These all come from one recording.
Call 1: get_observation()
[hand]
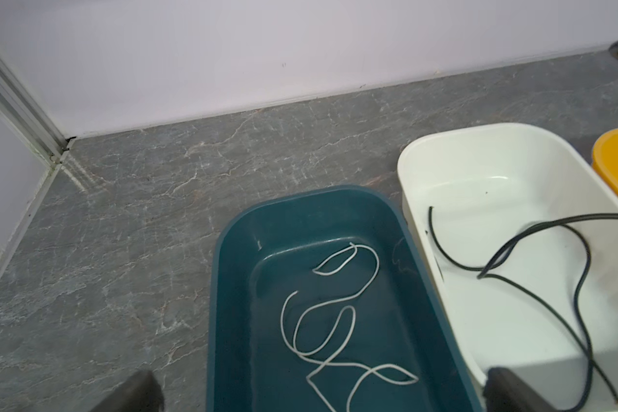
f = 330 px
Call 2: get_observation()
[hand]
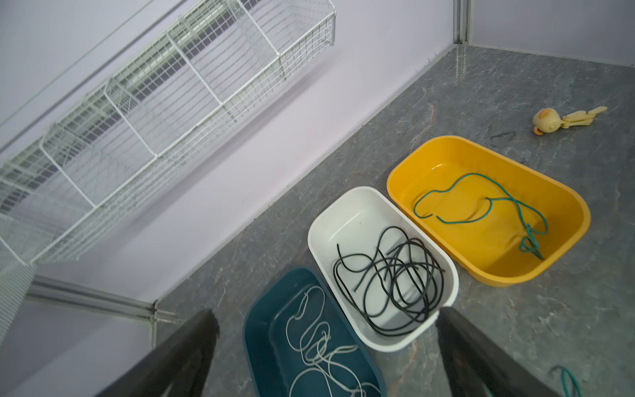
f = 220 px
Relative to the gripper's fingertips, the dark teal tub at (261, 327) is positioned four inches to the left, twelve inches down and eight inches forward.
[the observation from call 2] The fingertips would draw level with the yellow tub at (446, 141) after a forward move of fourteen inches.
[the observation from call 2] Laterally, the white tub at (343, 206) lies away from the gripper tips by two inches to the right.
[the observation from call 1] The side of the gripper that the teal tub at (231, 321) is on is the left.
